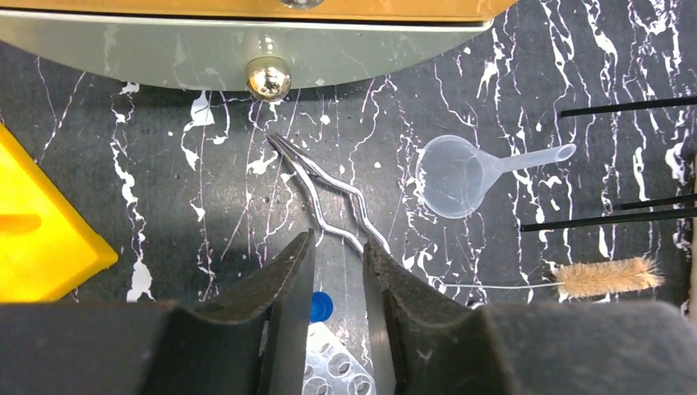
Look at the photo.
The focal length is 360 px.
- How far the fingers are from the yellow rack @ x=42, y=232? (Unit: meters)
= 0.156
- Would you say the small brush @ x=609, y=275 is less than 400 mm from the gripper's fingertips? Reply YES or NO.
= YES
